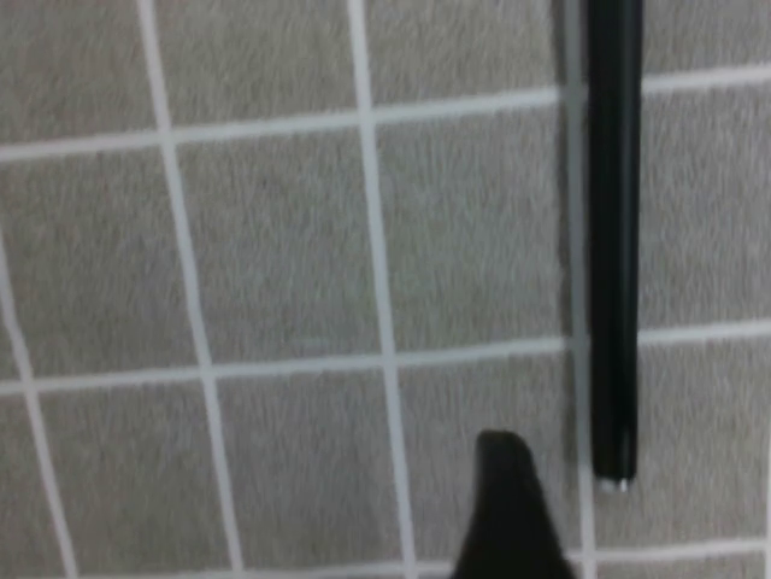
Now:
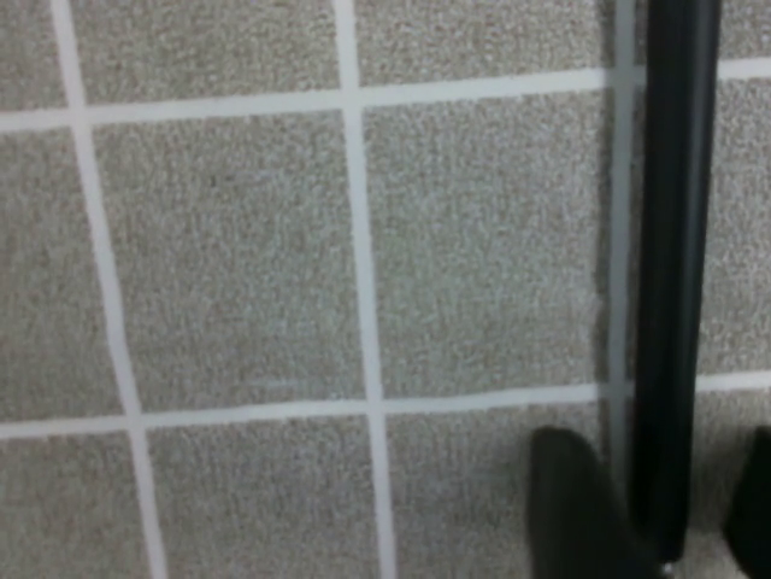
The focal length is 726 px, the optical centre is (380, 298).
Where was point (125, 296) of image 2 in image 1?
[200, 273]
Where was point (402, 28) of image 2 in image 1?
[403, 63]
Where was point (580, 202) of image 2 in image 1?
[543, 193]
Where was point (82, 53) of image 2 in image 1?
[168, 90]
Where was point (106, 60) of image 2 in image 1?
[186, 95]
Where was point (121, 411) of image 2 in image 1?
[196, 363]
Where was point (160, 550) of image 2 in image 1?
[227, 476]
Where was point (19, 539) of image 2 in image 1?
[119, 466]
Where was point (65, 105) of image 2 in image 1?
[156, 129]
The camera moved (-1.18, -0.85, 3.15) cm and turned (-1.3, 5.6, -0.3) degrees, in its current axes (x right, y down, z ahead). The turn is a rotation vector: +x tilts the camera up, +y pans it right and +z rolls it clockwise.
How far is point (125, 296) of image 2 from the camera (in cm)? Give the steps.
Same point in image 1: (200, 273)
Lens distortion: small
Without the rotation = (200, 273) rotated by (1.3, -5.6, 0.3) degrees = (122, 254)
Shift in y = 254 − 296 = -42 px
Pixels from centre = 254 − 298 = -44 px
Depth = (focal length × move down − pixels from centre × move ahead) / shift = (726 × (-0.85) − (-44) × 3.15) / (-42) = (-617.1 − (-138.6)) / (-42) = -478.5 / (-42) = 11.4 cm
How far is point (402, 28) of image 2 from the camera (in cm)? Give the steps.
Same point in image 1: (403, 63)
Lens distortion: small
Without the rotation = (403, 63) rotated by (1.3, -5.6, 0.3) degrees = (333, 44)
Shift in x = 333 − 402 = -69 px
Pixels from centre = 333 − 380 = -47 px
Depth = (focal length × move right − pixels from centre × move ahead) / shift = (726 × (-1.18) − (-47) × 3.15) / (-69) = (-856.68 − (-148.05)) / (-69) = -708.63 / (-69) = 10.3 cm
